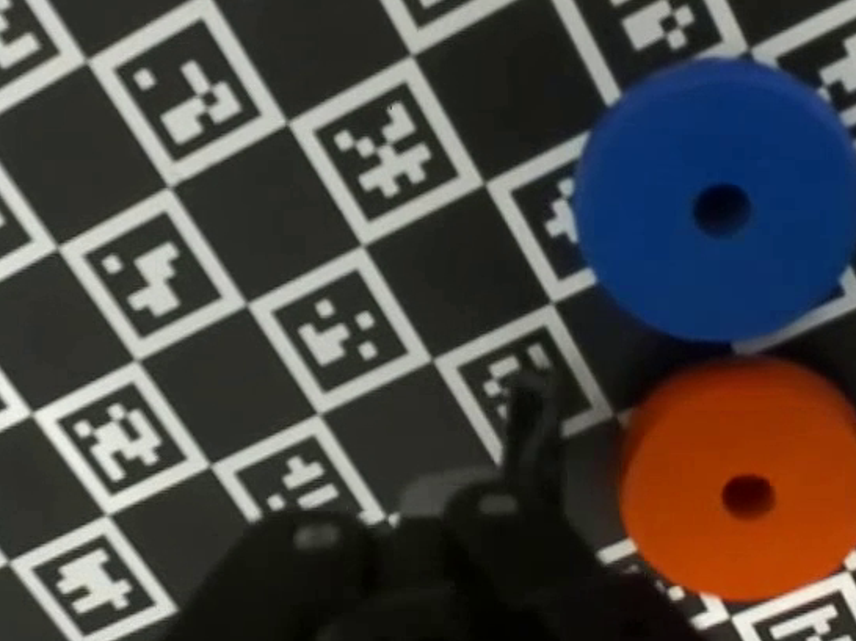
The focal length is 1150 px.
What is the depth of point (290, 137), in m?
0.158
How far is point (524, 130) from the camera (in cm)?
15.6
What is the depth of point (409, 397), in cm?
17.1
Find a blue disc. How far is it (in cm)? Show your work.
Position in the image: (721, 152)
Endpoints: (597, 279), (840, 121)
Apparent size = √((840 − 597)² + (279 − 121)²) = 290 px
Actual size ≈ 3.7 cm
Depth = focal length × actual size / apparent size = 1150 × 3.7 / 290 = 14.7 cm
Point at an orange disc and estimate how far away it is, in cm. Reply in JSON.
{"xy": [747, 442], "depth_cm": 15.8}
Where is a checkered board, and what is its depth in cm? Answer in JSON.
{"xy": [231, 195], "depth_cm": 16.2}
